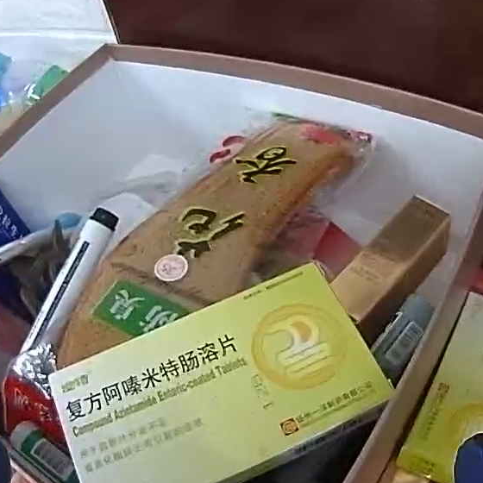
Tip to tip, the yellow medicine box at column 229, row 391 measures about 12.0 centimeters.
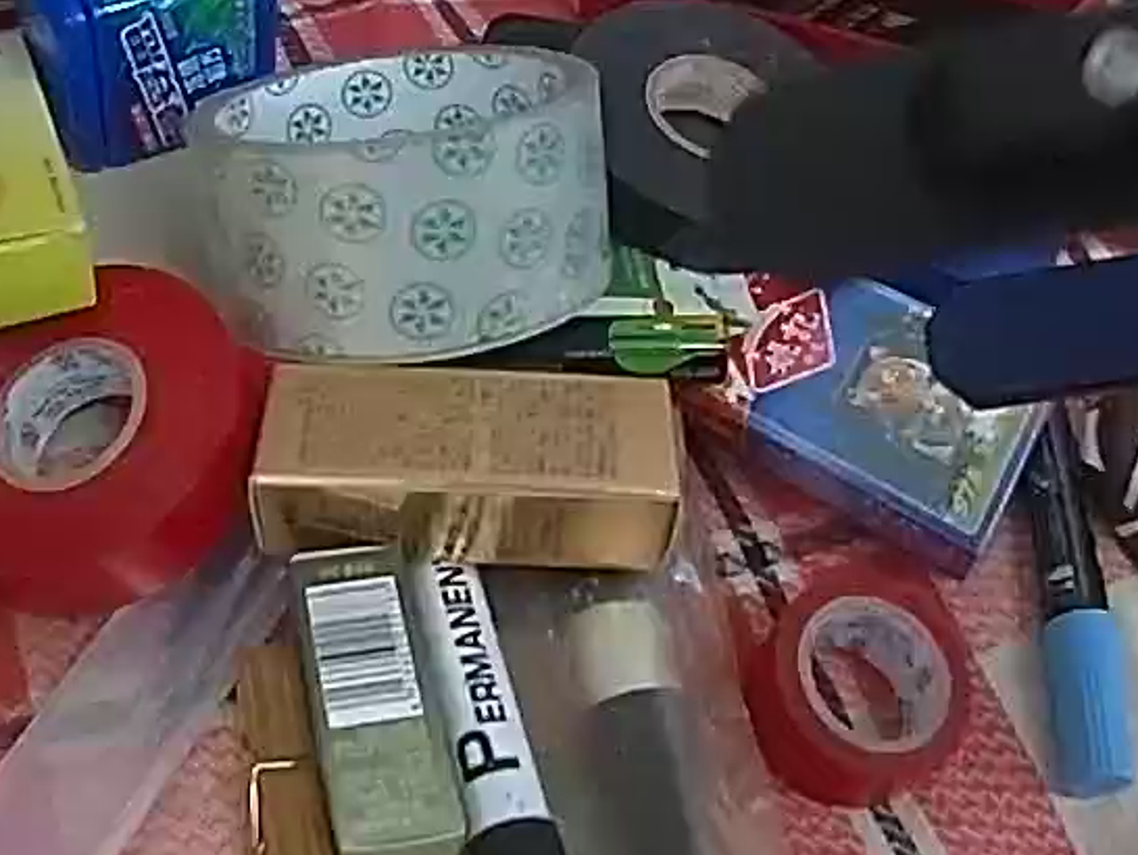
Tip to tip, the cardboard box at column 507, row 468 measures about 8.1 centimeters.
